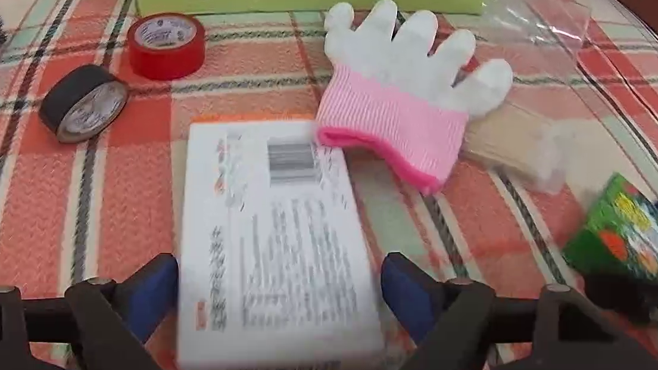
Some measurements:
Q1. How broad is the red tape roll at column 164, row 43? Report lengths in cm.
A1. 4.5 centimeters

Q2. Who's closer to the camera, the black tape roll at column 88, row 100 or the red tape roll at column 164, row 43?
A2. the black tape roll

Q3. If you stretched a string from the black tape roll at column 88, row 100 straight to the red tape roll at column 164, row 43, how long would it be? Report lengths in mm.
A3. 61 millimeters

